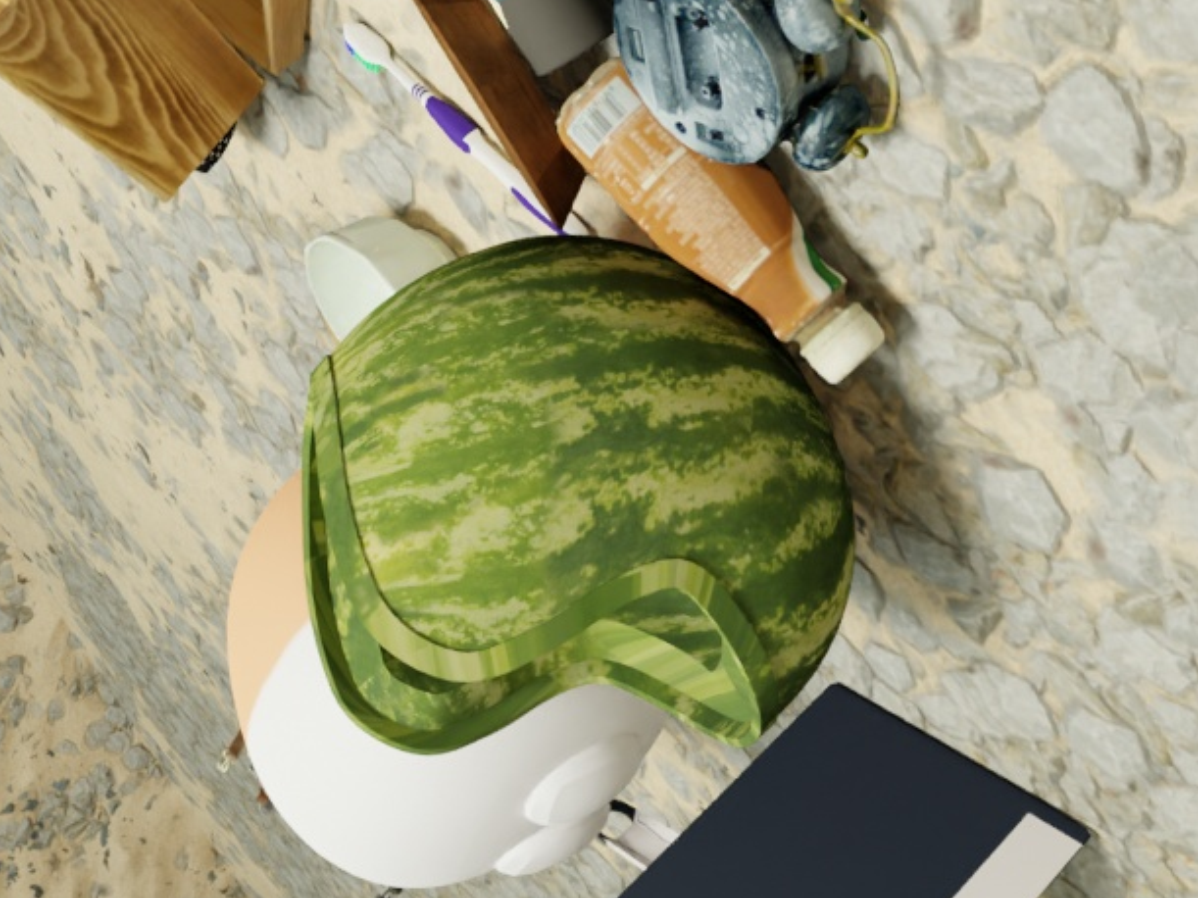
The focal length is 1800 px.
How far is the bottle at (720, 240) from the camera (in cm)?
77.4
